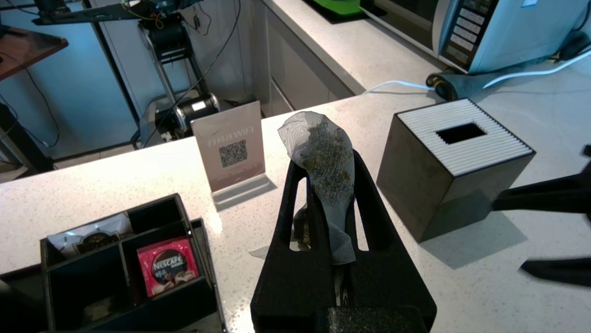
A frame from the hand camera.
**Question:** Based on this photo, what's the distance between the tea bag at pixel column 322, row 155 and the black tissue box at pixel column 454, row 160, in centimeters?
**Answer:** 35

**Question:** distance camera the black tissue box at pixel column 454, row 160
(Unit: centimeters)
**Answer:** 39

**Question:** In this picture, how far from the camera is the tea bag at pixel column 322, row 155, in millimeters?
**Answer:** 97

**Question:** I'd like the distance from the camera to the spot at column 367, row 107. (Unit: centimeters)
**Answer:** 72

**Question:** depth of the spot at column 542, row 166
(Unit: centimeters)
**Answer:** 59

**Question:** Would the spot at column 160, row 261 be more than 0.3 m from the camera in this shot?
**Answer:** Yes.

